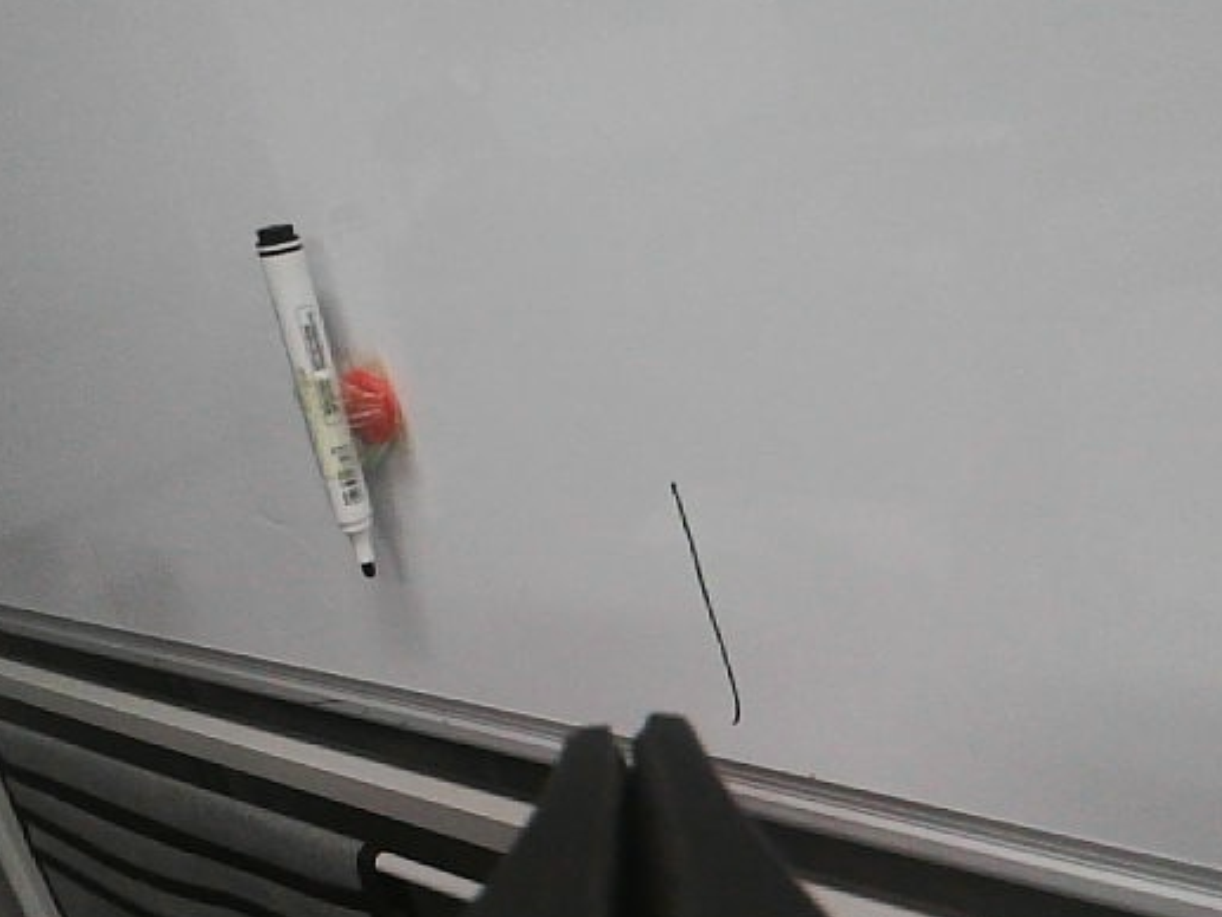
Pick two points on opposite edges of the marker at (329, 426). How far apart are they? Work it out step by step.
Actual span: about 13.7 cm
Endpoints: (274, 225), (370, 576)
Apparent span = sqrt((370 - 274)^2 + (576 - 225)^2) = 364 px
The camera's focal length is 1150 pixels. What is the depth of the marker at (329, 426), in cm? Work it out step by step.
Depth = focal length * actual span / apparent span = 1150 * 13.7 / 364 = 43.3 cm
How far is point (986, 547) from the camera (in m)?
0.322
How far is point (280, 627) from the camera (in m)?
0.543
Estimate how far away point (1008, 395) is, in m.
0.303
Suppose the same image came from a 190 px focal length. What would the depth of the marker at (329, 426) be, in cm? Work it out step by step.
Depth = focal length * actual span / apparent span = 190 * 13.7 / 364 = 7.2 cm
